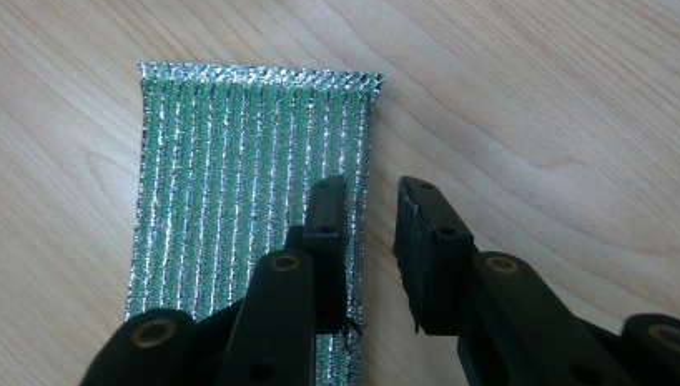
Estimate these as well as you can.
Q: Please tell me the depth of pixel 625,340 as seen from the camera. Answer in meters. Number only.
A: 0.057
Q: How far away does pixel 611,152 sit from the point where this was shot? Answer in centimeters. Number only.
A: 14.3
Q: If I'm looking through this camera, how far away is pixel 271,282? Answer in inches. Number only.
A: 2.6
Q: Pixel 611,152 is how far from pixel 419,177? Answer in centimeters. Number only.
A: 7.6
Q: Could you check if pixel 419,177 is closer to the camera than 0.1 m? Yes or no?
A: no
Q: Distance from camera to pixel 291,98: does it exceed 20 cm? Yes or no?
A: no
